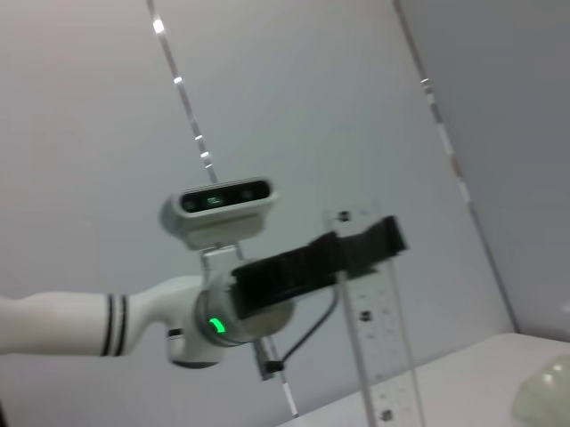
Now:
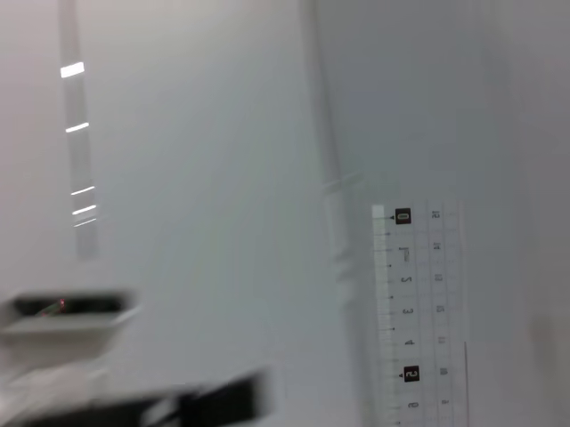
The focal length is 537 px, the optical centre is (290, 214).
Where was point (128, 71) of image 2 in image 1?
[214, 16]
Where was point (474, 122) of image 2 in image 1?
out of view
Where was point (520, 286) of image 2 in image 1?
out of view
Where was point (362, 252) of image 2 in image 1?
[468, 149]
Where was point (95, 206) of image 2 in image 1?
[210, 149]
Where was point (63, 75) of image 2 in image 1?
[158, 32]
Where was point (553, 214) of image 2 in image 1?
out of view
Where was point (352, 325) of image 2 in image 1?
[466, 222]
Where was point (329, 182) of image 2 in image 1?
[423, 86]
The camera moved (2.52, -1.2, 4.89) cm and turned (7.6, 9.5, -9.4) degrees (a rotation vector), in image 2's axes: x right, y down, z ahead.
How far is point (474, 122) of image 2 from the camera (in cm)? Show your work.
Same point in image 1: out of view, so can't triangulate
Estimated depth ≈ 62.2 cm
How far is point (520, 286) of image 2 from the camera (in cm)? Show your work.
Same point in image 1: out of view, so can't triangulate
Estimated depth ≈ 57.7 cm
